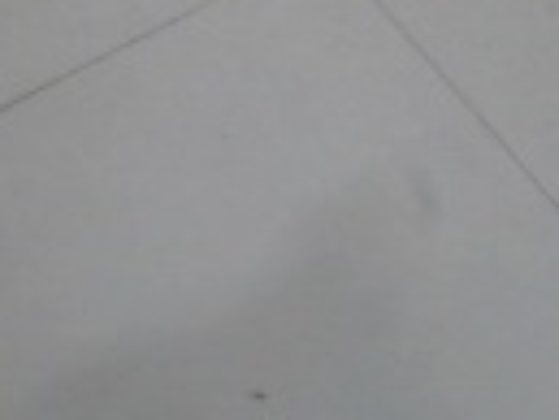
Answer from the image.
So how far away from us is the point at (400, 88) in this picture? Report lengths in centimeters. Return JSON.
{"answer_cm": 16.6}
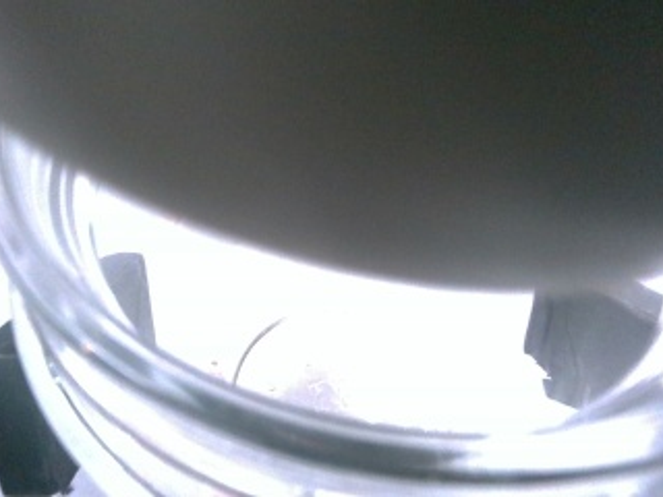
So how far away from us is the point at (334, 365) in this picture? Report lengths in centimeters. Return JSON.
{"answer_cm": 17.3}
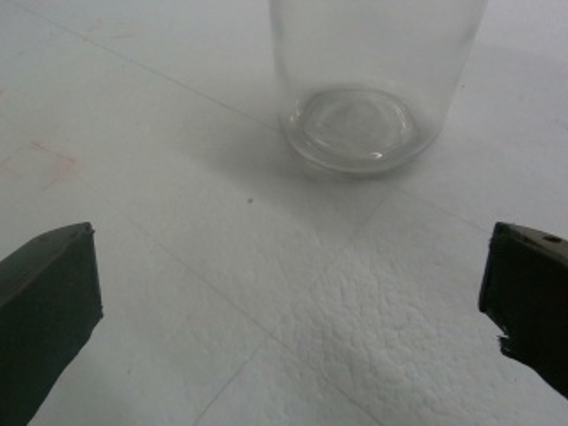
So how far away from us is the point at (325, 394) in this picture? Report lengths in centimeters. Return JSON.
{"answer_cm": 13.6}
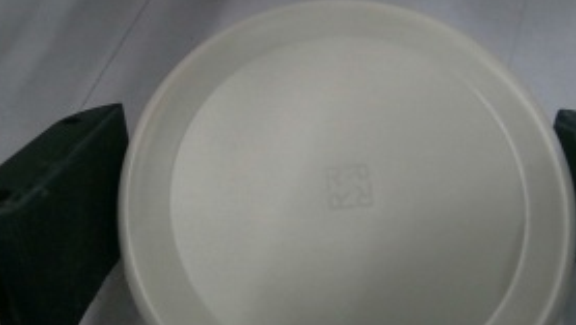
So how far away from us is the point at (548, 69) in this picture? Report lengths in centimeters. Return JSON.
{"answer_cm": 12.5}
